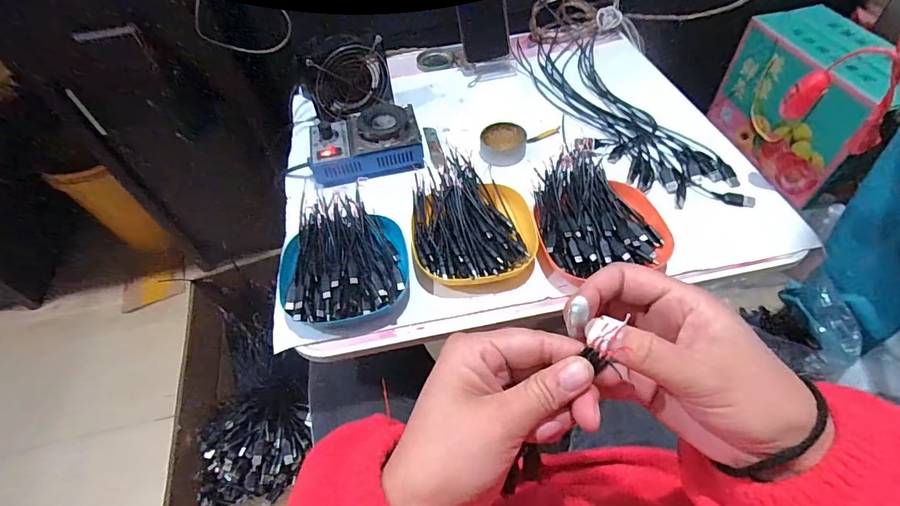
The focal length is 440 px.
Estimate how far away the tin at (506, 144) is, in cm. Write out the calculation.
Opposite edges: (480, 143), (527, 143)
Actual size ~ 6.6 cm
Size in the image = 527 - 480 = 47 px
Depth = focal length * actual size / size in the image = 440 * 6.6 / 47 = 61.8 cm
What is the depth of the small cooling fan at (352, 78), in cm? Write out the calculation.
Opposite edges: (300, 78), (390, 78)
Actual size ~ 13.5 cm
Size in the image = 390 - 300 = 90 px
Depth = focal length * actual size / size in the image = 440 * 13.5 / 90 = 66.0 cm
